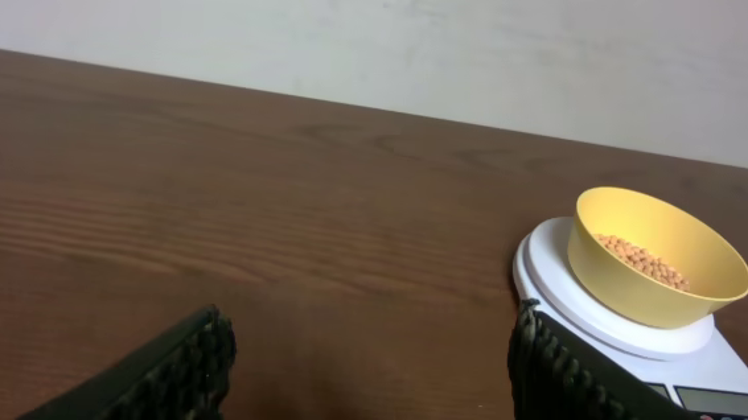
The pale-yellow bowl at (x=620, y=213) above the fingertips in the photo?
yes

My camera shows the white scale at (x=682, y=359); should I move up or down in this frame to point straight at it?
down

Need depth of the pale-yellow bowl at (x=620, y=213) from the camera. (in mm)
about 357 millimetres

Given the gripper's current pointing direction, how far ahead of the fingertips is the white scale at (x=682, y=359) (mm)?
about 140 millimetres

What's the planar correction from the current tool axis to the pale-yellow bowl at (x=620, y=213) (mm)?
right: 204 millimetres and down: 108 millimetres

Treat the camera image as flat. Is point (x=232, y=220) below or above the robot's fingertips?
above

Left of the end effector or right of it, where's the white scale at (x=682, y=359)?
right

